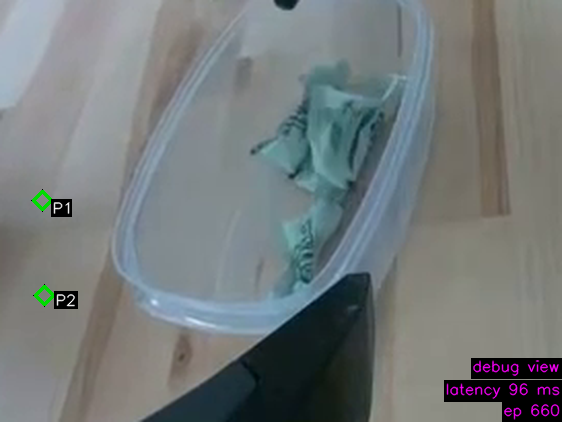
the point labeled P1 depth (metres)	0.35
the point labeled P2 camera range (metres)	0.32
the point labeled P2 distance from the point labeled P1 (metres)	0.06
